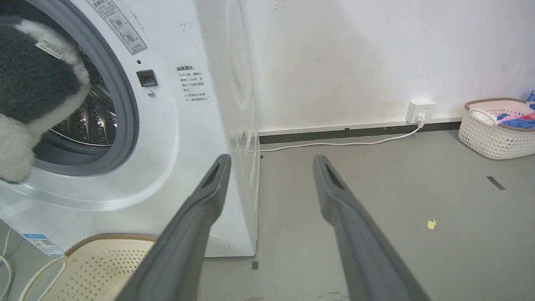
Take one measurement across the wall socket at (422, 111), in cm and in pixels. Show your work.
Physical size ≈ 10.8 cm
Opposite edges: (407, 111), (434, 111)
Size in pixels = 434 − 407 = 27 px
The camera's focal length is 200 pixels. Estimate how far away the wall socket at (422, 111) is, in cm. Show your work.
Distance from the camera = focal length × physical size / size in pixels = 200 × 10.8 / 27 = 80.0 cm
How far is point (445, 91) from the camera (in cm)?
80.7
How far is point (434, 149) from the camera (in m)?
0.808
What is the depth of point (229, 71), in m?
0.350
